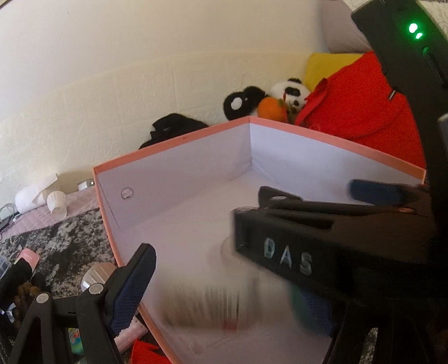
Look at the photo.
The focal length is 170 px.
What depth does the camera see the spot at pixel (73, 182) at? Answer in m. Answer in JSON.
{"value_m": 0.550}
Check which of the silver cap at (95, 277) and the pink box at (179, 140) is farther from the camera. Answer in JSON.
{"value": "pink box"}
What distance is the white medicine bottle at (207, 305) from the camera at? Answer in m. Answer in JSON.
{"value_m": 0.199}
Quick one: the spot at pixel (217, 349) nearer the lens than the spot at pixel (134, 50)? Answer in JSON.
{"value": true}
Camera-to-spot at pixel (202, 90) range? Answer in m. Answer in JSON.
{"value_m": 0.586}
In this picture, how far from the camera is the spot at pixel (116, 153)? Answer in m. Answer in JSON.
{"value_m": 0.576}
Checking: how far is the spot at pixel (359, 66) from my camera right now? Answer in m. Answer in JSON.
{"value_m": 0.342}
